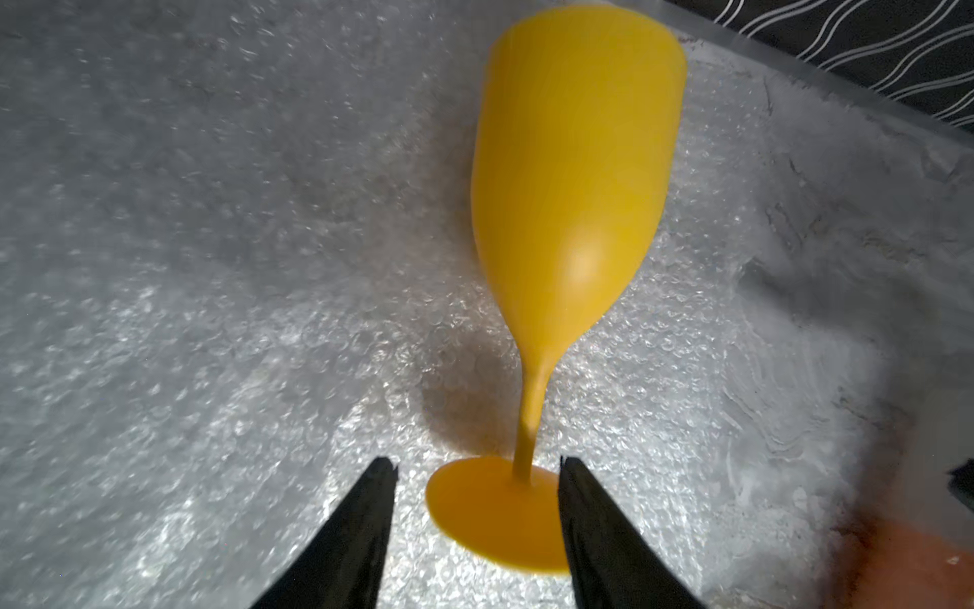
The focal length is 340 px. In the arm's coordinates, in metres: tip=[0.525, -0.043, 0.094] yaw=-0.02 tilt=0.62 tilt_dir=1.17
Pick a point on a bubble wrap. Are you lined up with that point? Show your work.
Bubble wrap: pixel (251, 324)
Where the gripper would land, going straight down: (442, 416)
Gap right in the image ≈ -0.086 m
Gap up in the image ≈ 0.043 m
Image right, in the arm's axes = (cos(yaw), sin(yaw)) = (cos(-0.02), sin(-0.02)) = (1.000, -0.020)
Image up, in the arm's axes = (-sin(yaw), cos(yaw)) = (0.020, 1.000)
Move = gap right × image right + gap up × image up = -0.086 × (1.000, -0.020) + 0.043 × (0.020, 1.000) = (-0.085, 0.045) m
Target = tip + move = (0.525, -0.043) + (-0.085, 0.045) = (0.440, 0.002) m
Length of the move = √((-0.085)² + 0.045²) = 0.096 m
Lined up (within 0.02 m)? 0.096 ≥ 0.02, so no
